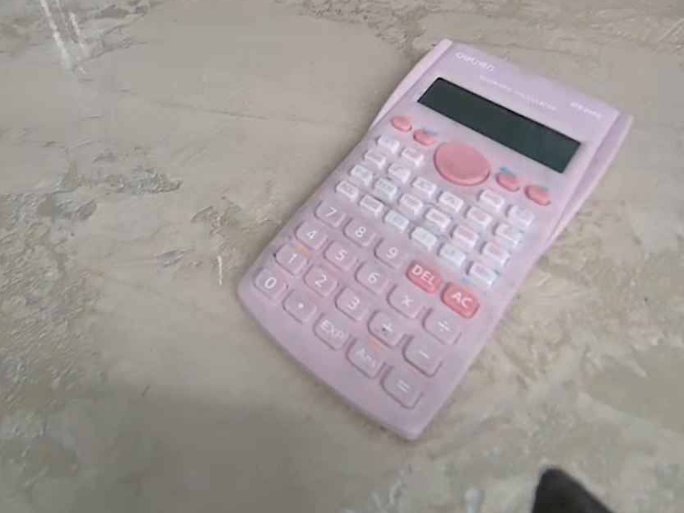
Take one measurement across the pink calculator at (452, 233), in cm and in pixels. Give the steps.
Physical span ~ 7.5 cm
Endpoints: (344, 159), (522, 282)
Span in pixels = sqrt((522 - 344)**2 + (282 - 159)**2) = 216 px
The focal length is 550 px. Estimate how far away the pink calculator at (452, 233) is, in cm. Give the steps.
Depth = focal length * physical span / span in pixels = 550 * 7.5 / 216 = 19.1 cm
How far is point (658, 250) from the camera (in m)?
0.20
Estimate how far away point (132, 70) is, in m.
0.28
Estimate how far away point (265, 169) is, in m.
0.23
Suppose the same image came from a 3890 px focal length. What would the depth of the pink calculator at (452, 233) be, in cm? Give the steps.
Depth = focal length * physical span / span in pixels = 3890 * 7.5 / 216 = 135.1 cm
